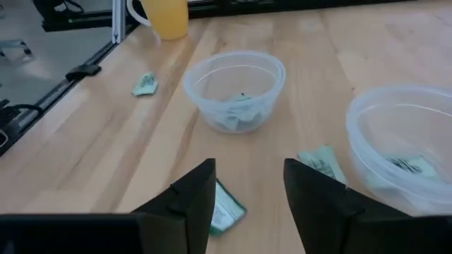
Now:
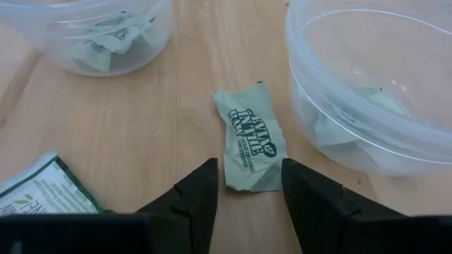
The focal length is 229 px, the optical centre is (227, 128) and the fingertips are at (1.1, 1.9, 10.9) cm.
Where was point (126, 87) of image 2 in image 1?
[245, 140]
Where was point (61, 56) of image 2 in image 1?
[210, 120]
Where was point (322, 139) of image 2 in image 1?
[371, 184]
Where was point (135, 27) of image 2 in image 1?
[258, 108]
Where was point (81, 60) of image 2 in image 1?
[221, 123]
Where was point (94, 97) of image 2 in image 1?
[227, 145]
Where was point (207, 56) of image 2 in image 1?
[294, 124]
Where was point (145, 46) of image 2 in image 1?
[259, 117]
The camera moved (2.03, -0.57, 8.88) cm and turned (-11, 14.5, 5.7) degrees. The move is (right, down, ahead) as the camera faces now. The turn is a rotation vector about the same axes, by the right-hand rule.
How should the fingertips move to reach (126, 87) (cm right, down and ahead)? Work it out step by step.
Match in image 1: (245, 140)
Lens distortion: small
With the camera's turn undone = (245, 140) rotated by (11, -14.5, -5.7) degrees = (185, 97)
Disparity in x = 185 - 126 = 59 px
Pixels from centre = 185 - 227 = -42 px
Depth = (focal length * move right - pixels from centre * move ahead) / disparity = (229 * 2.03 - (-42) * 8.88) / 59 = (464.87 - (-372.96)) / 59 = 837.83 / 59 = 14.2 cm
Right of the camera = (x - centre x) * depth / focal length = (126 - 227) * 14.2 / 229 = -6.3 cm
Down from the camera = (y - centre y) * depth / focal length = (87 - 128) * 14.2 / 229 = -2.5 cm
From the fingertips = (right, down, depth) - fingertips = (-6.3, -2.5, 14.2) - (1.1, 1.9, 10.9) = (-7.4, -4.4, 3.3) cm
Would the fingertips close on that exact spot? no
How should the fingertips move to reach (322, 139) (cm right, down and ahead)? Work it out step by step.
Match in image 1: (371, 184)
Lens distortion: small, but there's too little parallax to triangulate reliably
Depth ≈ 10.6 cm
Right of the camera = (x - centre x) * depth / focal length = (322 - 227) * 10.6 / 229 = 4.4 cm
Down from the camera = (y - centre y) * depth / focal length = (139 - 128) * 10.6 / 229 = 0.5 cm
From the fingertips = (right, down, depth) - fingertips = (4.4, 0.5, 10.6) - (1.1, 1.9, 10.9) = (3.3, -1.4, -0.3) cm
Would the fingertips close on that exact spot? maybe
